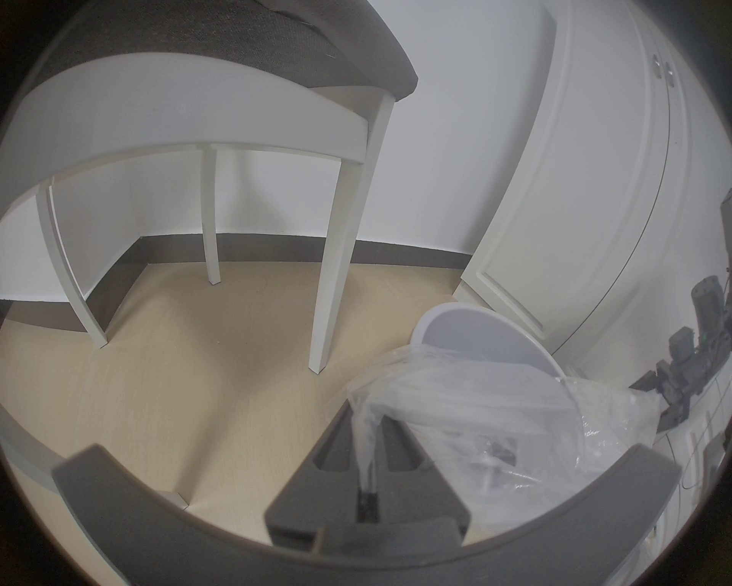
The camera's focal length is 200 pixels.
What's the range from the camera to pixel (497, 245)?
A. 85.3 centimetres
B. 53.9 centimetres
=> B. 53.9 centimetres
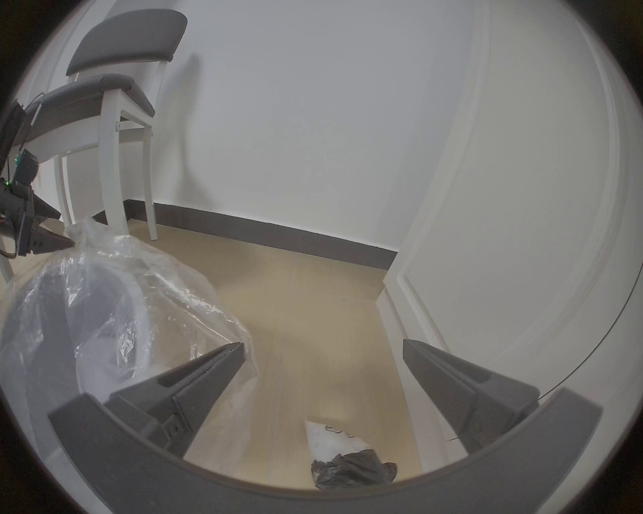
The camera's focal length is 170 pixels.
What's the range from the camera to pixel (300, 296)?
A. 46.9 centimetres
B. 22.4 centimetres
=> A. 46.9 centimetres
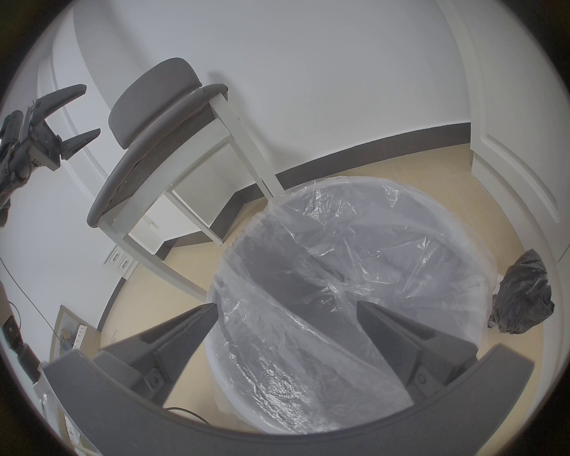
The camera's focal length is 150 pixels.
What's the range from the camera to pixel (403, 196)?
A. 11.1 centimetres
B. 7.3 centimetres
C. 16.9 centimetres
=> A. 11.1 centimetres
